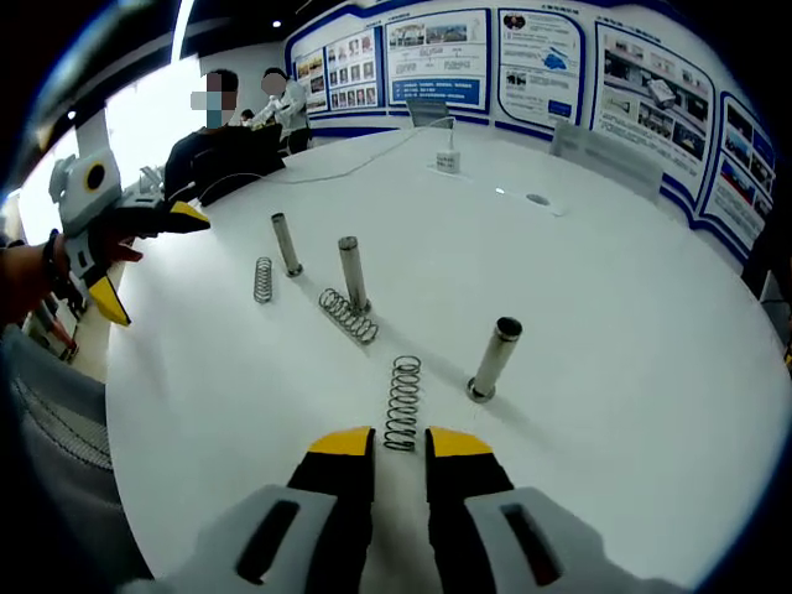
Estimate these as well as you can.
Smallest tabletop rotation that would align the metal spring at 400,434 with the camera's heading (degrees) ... 8
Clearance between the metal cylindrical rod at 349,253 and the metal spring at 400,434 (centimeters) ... 4.5
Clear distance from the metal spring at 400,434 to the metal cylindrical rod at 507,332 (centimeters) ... 2.8
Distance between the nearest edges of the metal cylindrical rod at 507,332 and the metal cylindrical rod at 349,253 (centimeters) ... 8.6
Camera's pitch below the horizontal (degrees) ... 44
